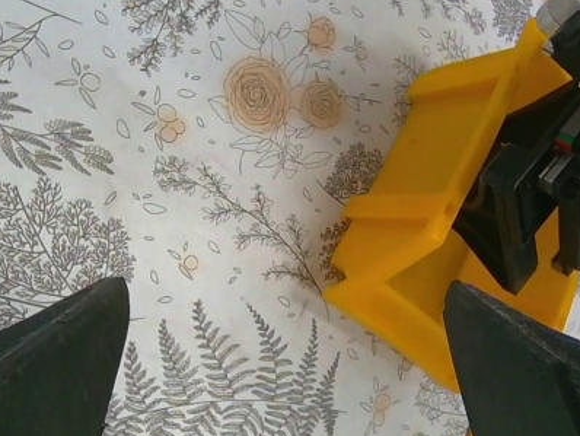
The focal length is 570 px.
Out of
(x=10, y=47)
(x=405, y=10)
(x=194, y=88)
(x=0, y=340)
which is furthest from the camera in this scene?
(x=405, y=10)

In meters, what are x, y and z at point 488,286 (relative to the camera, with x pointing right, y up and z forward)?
(0.125, -0.043, 0.356)

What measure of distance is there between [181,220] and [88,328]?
0.509 ft

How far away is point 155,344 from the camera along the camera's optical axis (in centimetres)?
26.9

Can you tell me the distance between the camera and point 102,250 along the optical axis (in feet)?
0.835

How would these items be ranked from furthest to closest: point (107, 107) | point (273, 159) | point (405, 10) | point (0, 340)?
point (405, 10) → point (273, 159) → point (107, 107) → point (0, 340)

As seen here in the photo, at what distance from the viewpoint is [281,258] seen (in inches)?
12.08

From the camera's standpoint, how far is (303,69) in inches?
12.31

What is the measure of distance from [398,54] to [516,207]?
144 millimetres

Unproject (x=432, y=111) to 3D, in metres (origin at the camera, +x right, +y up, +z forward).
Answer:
(0.082, 0.062, 0.331)

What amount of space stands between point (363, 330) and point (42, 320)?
0.253 meters

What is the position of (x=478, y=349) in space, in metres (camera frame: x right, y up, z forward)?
(0.041, -0.029, 0.123)

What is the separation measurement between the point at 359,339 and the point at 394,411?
0.058 m

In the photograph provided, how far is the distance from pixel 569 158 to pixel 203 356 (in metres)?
0.192

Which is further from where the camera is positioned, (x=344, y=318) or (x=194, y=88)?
(x=344, y=318)

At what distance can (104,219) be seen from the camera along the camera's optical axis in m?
0.255

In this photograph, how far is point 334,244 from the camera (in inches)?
12.86

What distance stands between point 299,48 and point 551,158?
0.143 meters

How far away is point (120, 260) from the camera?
0.259m

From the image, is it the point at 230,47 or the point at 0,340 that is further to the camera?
the point at 230,47

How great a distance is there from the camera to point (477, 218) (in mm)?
310

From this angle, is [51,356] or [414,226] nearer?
[51,356]

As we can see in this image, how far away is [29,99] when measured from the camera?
23.7 cm
